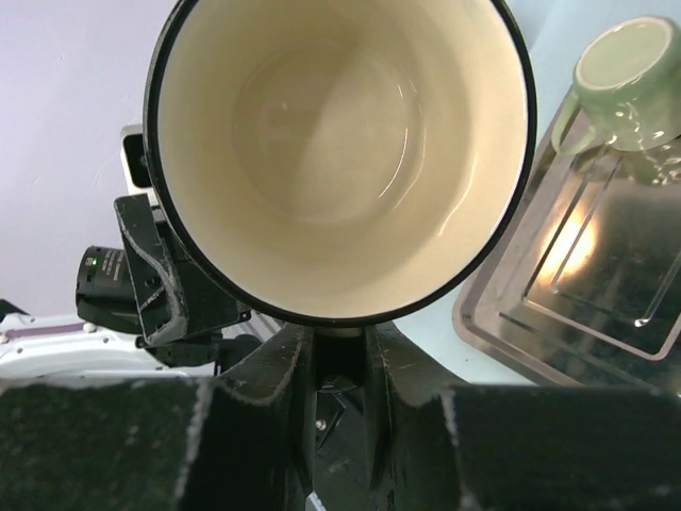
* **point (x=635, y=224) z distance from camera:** 37 cm
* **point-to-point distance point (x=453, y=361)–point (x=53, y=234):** 64 cm
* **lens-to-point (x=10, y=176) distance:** 60 cm
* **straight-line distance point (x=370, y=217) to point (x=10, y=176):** 69 cm
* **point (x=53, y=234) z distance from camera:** 66 cm
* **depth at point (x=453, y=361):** 46 cm
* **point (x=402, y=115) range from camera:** 13 cm
